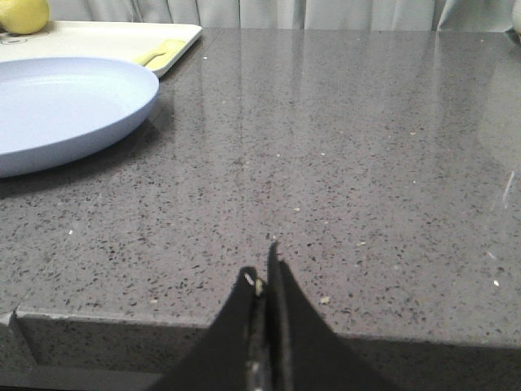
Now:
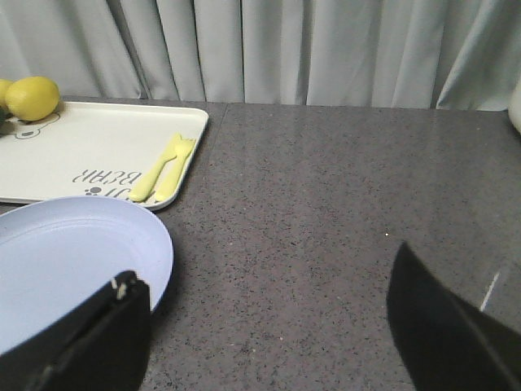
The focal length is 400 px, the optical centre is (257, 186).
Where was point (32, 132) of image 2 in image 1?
[18, 40]
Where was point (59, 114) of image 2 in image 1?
[48, 31]
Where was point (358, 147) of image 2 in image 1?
[358, 50]
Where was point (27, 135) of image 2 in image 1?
[13, 42]
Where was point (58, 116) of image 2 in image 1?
[46, 32]
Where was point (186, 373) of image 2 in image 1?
[170, 176]
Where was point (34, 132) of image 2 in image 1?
[21, 40]
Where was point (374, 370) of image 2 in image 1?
[383, 174]
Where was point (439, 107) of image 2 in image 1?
[440, 29]
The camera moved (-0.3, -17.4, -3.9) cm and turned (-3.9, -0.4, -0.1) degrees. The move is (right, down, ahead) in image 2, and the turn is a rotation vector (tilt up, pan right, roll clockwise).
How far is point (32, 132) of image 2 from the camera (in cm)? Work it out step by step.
In image 1: (18, 40)
Lens distortion: small
With the camera's turn undone = (18, 40) rotated by (3.9, 0.4, 0.1) degrees = (15, 9)
Shift in y = 9 - 132 = -123 px
Pixels from centre = 9 - 186 = -177 px
Depth = (focal length * move down - pixels from centre * move ahead) / shift = (400 * (-17.4) - (-177) * (-3.9)) / (-123) = (-6960 - 690.3) / (-123) = -7650.3 / (-123) = 62.2 cm
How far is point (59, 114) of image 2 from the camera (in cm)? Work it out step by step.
In image 1: (48, 31)
Lens distortion: small
With the camera's turn undone = (48, 31) rotated by (3.9, 0.4, 0.1) degrees = (46, -1)
Shift in y = -1 - 114 = -115 px
Pixels from centre = -1 - 186 = -187 px
Depth = (focal length * move down - pixels from centre * move ahead) / shift = (400 * (-17.4) - (-187) * (-3.9)) / (-115) = (-6960 - 729.3) / (-115) = -7689.3 / (-115) = 66.9 cm
